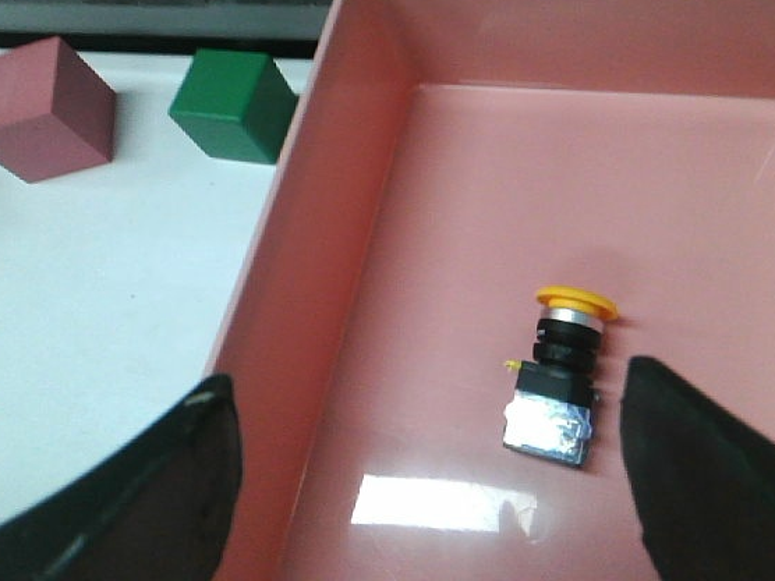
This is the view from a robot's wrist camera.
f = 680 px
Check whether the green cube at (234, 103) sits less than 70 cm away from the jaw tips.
yes
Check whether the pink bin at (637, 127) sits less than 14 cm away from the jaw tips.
no
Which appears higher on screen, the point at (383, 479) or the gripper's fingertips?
the gripper's fingertips
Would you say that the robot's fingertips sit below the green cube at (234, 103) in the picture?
yes
